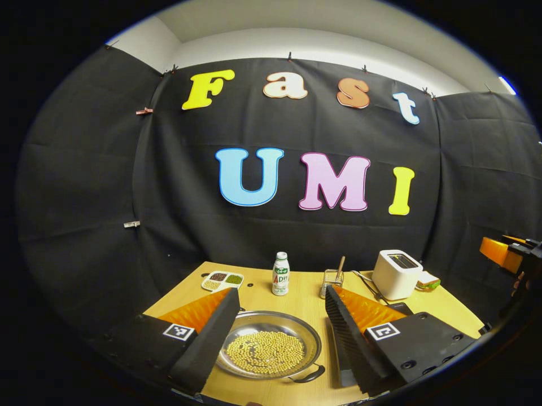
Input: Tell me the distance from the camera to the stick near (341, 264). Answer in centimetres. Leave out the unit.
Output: 63.7
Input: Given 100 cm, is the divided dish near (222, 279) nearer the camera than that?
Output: Yes.
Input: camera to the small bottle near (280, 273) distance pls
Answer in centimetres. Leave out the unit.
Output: 59.5
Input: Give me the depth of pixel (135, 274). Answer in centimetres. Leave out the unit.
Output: 78.7
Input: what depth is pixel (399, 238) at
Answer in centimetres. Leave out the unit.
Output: 83.9
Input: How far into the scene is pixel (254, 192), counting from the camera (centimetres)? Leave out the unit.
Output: 87.9
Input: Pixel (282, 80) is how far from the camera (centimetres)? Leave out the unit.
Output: 82.1
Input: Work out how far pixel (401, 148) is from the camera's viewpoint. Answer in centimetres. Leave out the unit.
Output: 78.2
